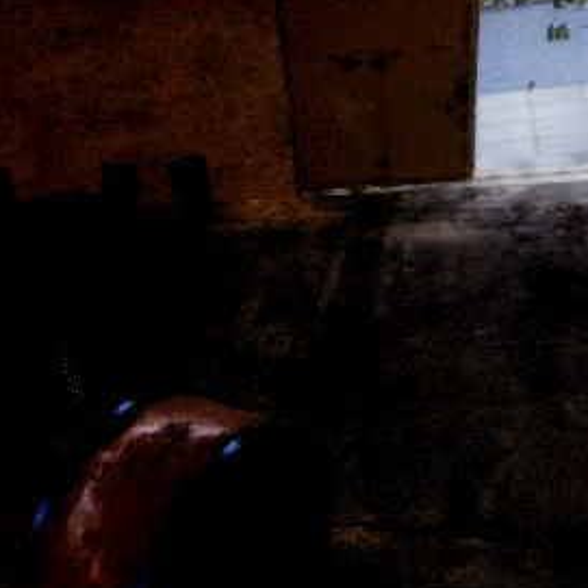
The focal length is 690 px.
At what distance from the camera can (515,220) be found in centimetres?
1026

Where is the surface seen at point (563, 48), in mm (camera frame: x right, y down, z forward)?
(6373, -5805, 18820)

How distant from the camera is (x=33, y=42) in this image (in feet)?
37.8

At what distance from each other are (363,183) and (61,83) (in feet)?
17.5

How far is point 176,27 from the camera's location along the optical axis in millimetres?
11001

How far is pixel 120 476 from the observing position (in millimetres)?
3660

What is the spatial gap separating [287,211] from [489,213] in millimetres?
3070

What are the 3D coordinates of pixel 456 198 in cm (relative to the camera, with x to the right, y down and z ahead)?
(236, -135, 1114)

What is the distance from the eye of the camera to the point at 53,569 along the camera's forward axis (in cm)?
355

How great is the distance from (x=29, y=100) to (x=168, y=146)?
2598 millimetres

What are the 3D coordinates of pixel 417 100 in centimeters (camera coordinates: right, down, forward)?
(176, -282, 1123)

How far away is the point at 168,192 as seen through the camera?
40.9ft

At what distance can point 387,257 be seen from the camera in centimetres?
981

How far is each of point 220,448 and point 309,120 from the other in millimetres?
8707

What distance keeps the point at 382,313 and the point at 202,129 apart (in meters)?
5.03

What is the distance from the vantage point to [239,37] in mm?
10926

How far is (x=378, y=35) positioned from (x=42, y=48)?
5395mm

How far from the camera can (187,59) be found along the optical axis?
11221 mm
